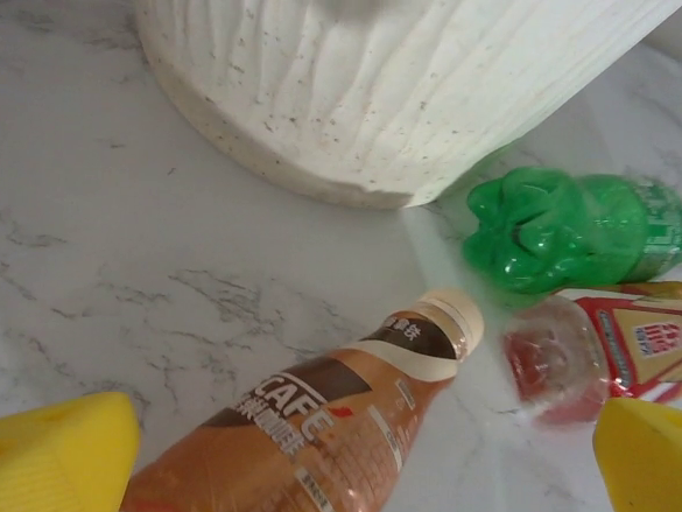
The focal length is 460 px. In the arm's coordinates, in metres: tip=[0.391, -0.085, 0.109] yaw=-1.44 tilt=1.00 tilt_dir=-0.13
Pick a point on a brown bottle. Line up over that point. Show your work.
Brown bottle: pixel (304, 455)
Where the gripper would land: (312, 437)
Offset right in the picture ≈ -0.002 m
Offset up in the picture ≈ -0.005 m
Picture right, in the arm's axes = (cos(yaw), sin(yaw)) = (cos(-1.44), sin(-1.44)) = (0.130, -0.991)
Picture up, in the arm's axes = (-sin(yaw), cos(yaw)) = (0.991, 0.130)
Move = offset right × picture right + offset up × picture up = -0.002 × (0.130, -0.991) + (-0.005) × (0.991, 0.130) = (-0.005, 0.001) m
New position = tip + move = (0.391, -0.085) + (-0.005, 0.001) = (0.386, -0.084) m
Distance to move = √((-0.005)² + 0.001²) = 0.005 m
Lined up before the move (within 0.02 m)? 0.005 < 0.02, so yes
